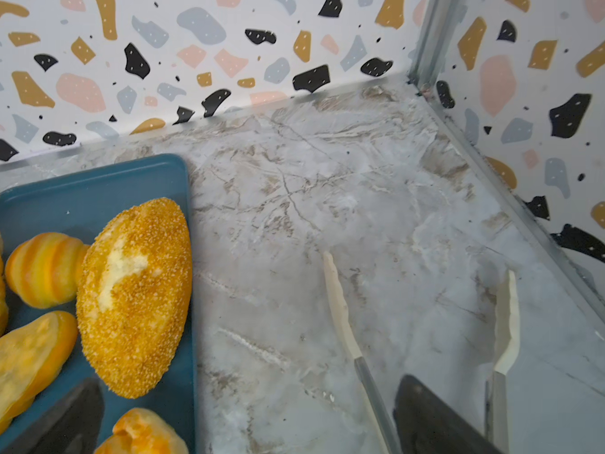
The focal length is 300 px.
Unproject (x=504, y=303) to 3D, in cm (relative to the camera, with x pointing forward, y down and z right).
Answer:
(26.5, 5.5, 15.0)

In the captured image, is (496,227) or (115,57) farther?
(115,57)

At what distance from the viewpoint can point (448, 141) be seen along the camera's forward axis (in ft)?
1.287

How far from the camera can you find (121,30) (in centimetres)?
33.4

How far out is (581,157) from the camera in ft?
1.113

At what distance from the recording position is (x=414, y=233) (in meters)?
0.323

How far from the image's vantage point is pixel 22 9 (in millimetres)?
286

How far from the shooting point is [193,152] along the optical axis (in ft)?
1.266

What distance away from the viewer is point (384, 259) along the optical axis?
1.008ft

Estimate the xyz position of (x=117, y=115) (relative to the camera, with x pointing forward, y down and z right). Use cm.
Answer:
(41.1, -15.8, -27.9)

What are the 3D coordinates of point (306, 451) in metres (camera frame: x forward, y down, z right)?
(0.224, 0.151, 0.001)

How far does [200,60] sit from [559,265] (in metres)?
0.466

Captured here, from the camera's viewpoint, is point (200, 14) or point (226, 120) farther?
point (226, 120)

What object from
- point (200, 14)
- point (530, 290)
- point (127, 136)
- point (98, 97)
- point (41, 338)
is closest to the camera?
point (41, 338)

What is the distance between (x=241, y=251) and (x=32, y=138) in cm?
38.9

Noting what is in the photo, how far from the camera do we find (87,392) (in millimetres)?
77

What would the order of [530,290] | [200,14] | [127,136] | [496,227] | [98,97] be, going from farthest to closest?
[127,136] > [98,97] > [200,14] > [496,227] > [530,290]

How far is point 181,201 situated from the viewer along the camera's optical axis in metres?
0.336

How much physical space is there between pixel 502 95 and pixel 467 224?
0.175m

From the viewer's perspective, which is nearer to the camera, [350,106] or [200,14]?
[200,14]

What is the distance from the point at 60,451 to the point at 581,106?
1.441 feet

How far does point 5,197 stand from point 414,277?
0.491 meters

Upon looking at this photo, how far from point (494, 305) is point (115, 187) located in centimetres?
41.1
